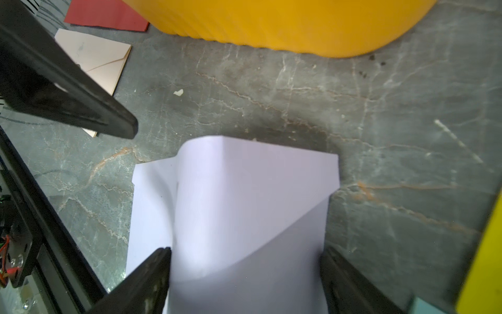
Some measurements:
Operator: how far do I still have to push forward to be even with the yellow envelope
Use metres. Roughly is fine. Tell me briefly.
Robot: Something like 0.19 metres.
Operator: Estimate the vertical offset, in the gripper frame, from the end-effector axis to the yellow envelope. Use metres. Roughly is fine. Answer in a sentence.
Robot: Offset is 0.10 metres up.
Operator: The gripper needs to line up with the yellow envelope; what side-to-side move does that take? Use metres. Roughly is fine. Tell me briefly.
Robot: 0.19 metres left, roughly.
